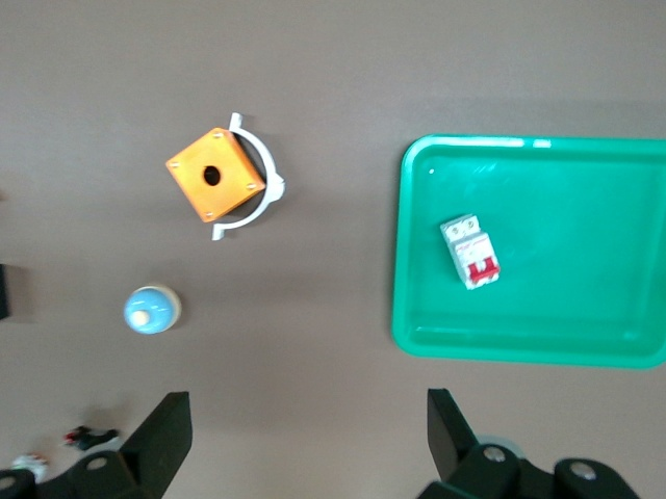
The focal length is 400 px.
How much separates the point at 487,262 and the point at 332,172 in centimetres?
20.4

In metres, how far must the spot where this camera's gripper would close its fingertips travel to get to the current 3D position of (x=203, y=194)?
0.325

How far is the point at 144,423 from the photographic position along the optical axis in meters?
0.124

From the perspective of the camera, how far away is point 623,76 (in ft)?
1.430

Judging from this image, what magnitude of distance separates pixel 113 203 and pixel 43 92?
155 mm

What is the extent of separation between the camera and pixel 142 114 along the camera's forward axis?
48.4 centimetres

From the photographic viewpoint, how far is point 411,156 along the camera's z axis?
44.5 centimetres

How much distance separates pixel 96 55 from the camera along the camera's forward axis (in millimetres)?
474

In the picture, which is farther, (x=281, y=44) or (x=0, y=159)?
(x=0, y=159)

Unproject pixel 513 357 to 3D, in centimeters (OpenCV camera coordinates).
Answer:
(21.5, 12.8, 48.5)

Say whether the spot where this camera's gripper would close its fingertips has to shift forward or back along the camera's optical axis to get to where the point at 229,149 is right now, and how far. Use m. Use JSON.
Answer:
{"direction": "forward", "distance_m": 0.259}

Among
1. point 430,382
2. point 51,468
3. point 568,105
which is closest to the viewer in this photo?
point 568,105

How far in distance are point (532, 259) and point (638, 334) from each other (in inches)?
6.38

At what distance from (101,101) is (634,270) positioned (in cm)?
67.3

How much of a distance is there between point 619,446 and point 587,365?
14.7cm

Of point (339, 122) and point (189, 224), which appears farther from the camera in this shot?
point (189, 224)

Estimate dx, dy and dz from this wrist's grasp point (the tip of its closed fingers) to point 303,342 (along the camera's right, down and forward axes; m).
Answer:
(-0.031, 0.060, 0.365)

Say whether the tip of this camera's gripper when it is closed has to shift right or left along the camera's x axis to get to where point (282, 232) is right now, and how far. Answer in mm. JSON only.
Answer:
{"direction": "left", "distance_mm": 55}

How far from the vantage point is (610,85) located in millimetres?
439

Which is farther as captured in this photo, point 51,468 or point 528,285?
point 51,468

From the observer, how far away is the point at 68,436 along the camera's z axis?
0.562 metres

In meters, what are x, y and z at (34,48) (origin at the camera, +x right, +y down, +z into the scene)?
(-0.359, -0.243, 0.477)

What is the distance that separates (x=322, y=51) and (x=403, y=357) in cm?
38.5

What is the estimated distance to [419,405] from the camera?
534 millimetres

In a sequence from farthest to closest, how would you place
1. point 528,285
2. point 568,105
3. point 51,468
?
point 51,468 > point 528,285 > point 568,105

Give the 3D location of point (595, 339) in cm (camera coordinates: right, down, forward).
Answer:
(32.2, 10.9, 49.3)

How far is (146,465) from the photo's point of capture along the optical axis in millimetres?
114
